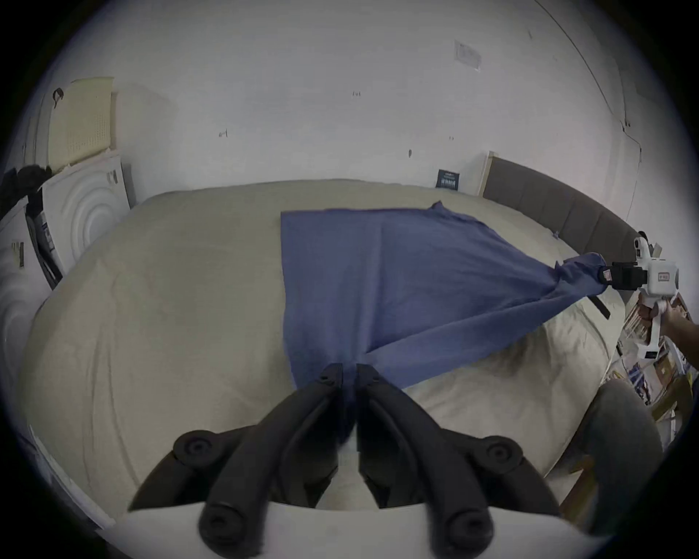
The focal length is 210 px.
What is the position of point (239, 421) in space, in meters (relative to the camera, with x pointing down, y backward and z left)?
(0.126, -0.138, 0.098)

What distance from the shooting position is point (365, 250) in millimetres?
345

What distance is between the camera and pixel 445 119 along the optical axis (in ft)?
2.91

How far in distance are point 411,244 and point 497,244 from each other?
0.877 ft

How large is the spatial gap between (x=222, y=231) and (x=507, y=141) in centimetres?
182.8

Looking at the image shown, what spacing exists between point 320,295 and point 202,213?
20.11 inches

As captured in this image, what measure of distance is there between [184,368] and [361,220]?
0.42 metres

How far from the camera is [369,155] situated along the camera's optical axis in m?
0.96

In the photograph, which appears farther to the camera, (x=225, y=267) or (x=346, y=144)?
(x=346, y=144)

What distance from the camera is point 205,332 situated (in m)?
0.20

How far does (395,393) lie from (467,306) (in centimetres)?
23.3

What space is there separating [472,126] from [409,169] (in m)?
0.57

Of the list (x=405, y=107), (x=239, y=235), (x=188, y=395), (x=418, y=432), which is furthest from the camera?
(x=405, y=107)

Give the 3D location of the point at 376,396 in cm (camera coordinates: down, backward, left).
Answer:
(4.8, -7.6, -1.1)

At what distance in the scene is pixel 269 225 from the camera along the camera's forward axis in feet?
1.43

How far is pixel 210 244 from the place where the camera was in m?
0.35

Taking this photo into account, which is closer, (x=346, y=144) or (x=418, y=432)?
(x=418, y=432)

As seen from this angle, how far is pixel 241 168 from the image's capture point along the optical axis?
33.12 inches

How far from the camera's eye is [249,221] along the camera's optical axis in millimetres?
450

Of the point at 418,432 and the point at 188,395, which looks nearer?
the point at 418,432

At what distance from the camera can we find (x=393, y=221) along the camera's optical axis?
1.508ft

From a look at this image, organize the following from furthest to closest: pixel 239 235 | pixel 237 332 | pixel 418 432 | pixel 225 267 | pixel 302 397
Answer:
pixel 239 235
pixel 225 267
pixel 237 332
pixel 302 397
pixel 418 432

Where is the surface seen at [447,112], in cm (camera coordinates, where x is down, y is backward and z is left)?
(-99.0, -85.7, -57.7)
